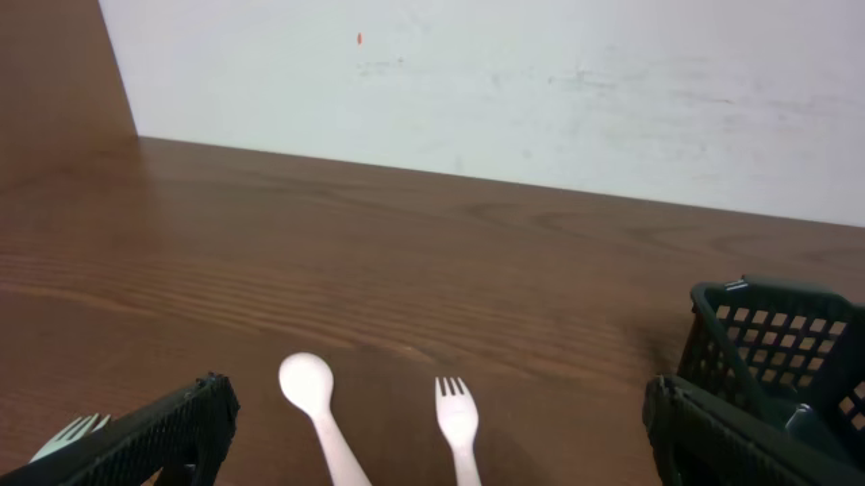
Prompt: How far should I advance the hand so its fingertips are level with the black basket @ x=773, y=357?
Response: 6.5 inches

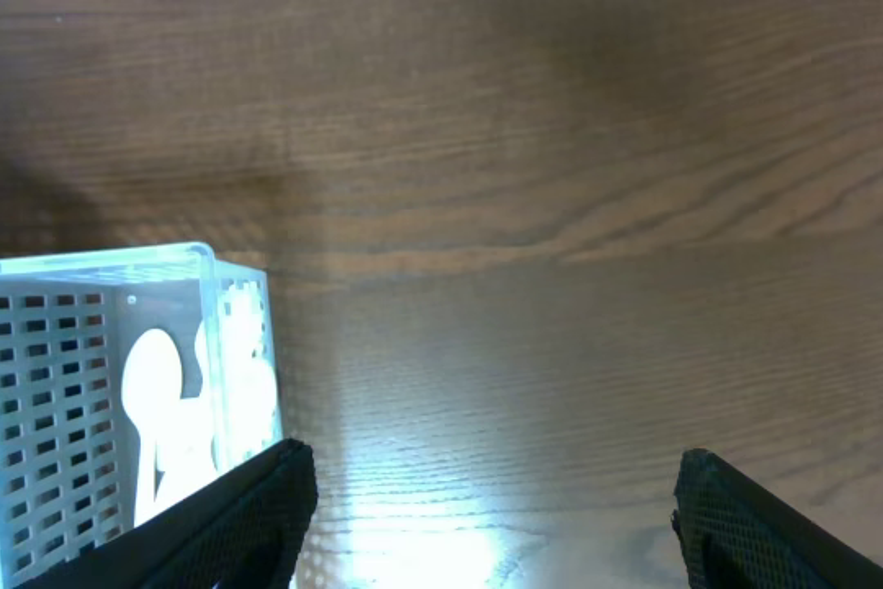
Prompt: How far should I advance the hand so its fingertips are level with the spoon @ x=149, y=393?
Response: 8.3 inches

